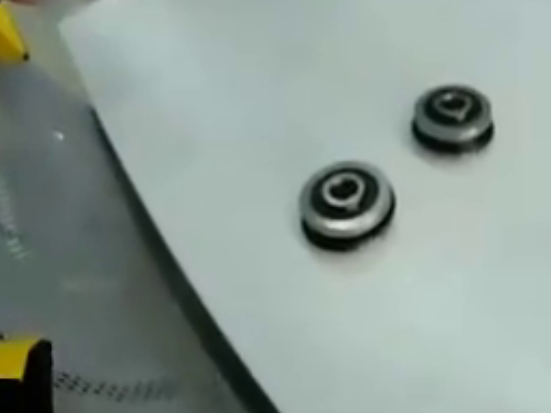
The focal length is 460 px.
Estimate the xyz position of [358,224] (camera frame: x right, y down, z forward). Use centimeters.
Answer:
(3.5, 0.8, 19.1)

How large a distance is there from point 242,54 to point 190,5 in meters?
0.151

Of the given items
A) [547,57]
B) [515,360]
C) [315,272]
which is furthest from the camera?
[547,57]

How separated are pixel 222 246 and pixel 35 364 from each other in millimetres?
134

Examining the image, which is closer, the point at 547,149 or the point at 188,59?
the point at 547,149

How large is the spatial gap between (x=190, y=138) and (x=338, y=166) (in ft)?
0.386

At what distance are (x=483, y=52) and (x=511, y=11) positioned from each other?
0.217 ft

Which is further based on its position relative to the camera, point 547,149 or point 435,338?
point 547,149

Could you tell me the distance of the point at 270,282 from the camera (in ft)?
0.676

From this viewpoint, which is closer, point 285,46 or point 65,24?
point 285,46

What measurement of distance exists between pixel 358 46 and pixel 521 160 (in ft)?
0.507

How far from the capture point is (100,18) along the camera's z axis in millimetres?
501

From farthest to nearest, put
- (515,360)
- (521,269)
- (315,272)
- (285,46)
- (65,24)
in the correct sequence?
(65,24) > (285,46) > (315,272) > (521,269) > (515,360)

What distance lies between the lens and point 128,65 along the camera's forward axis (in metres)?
0.386

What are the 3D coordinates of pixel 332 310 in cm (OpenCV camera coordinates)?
(2.3, 4.5, 19.0)

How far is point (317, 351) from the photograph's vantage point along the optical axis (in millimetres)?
179

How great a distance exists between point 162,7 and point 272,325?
39.9 centimetres

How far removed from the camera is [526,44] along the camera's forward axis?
26.5 cm

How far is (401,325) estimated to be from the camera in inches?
6.93

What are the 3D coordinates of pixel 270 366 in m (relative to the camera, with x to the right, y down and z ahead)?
(-0.003, 0.067, 0.180)

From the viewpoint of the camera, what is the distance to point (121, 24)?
46.0 cm

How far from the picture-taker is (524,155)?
209mm

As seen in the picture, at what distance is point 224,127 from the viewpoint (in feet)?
0.941
